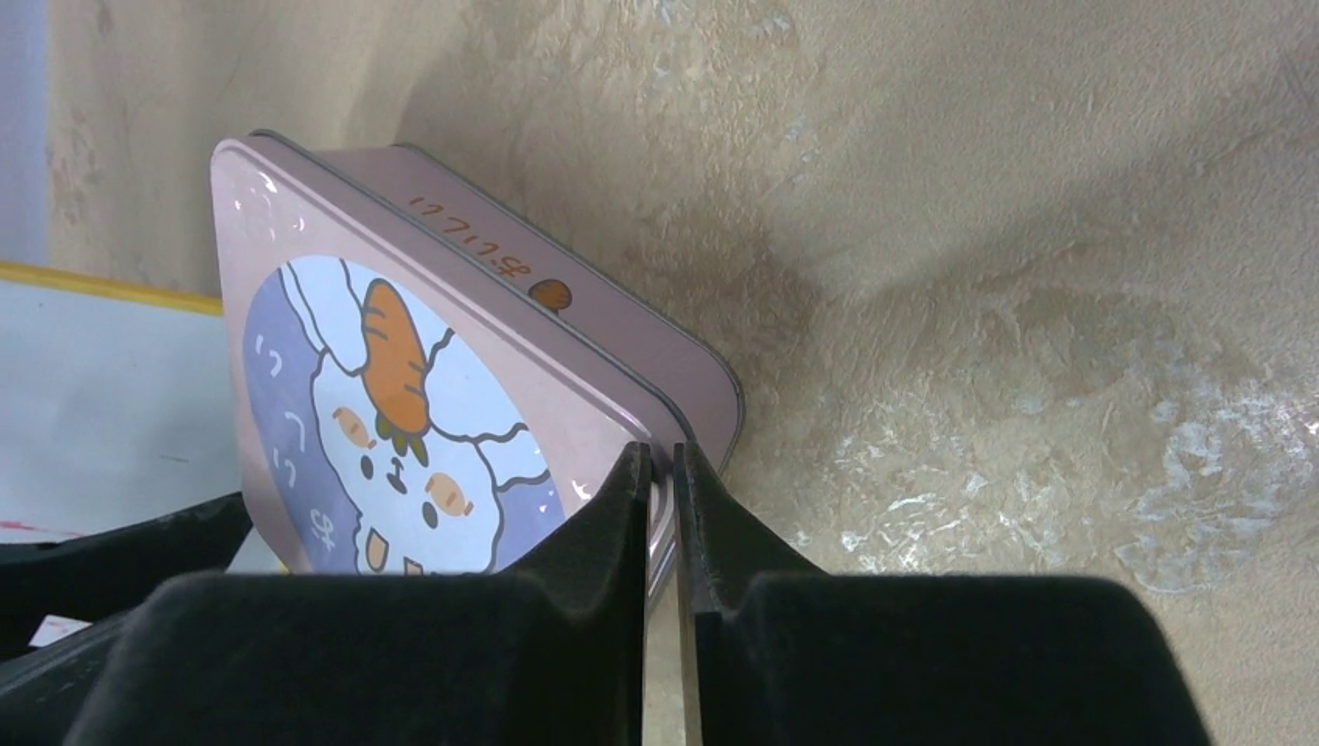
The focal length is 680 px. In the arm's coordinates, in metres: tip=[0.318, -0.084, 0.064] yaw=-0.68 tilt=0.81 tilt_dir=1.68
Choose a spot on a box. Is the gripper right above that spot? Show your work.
Box: pixel (454, 369)
Going straight down, the gripper lands at: (787, 380)
Gap right in the image ~ -0.062 m
Gap up in the image ~ 0.009 m
Image right, in the arm's axes = (cos(yaw), sin(yaw)) = (cos(-0.68), sin(-0.68)) = (0.778, -0.629)
Image up, in the arm's axes = (-sin(yaw), cos(yaw)) = (0.629, 0.778)
Move = gap right * image right + gap up * image up = -0.062 * (0.778, -0.629) + 0.009 * (0.629, 0.778) = (-0.043, 0.046) m
Target = tip + move = (0.318, -0.084) + (-0.043, 0.046) = (0.275, -0.038) m
Distance to move = sqrt((-0.043)**2 + 0.046**2) = 0.063 m
Lined up (within 0.02 m)? 0.063 >= 0.02, so no
